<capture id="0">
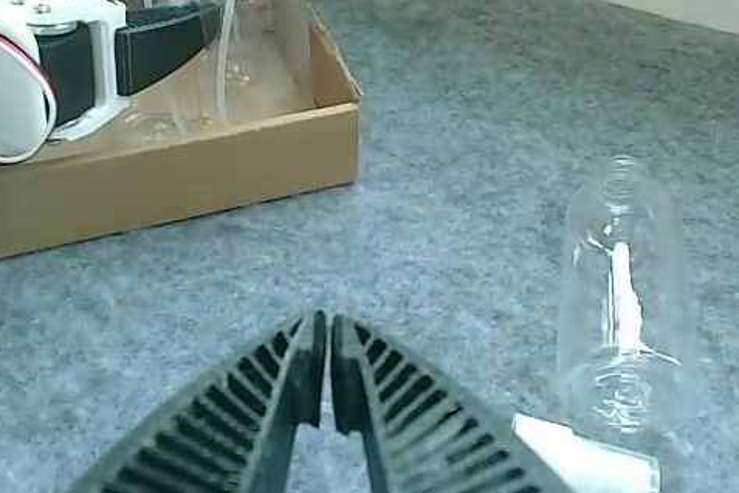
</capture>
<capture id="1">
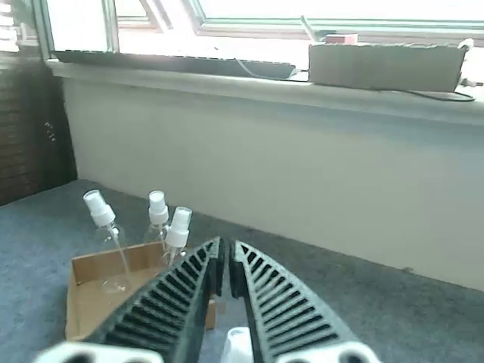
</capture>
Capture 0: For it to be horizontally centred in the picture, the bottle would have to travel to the left.
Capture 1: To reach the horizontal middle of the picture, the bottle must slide right.
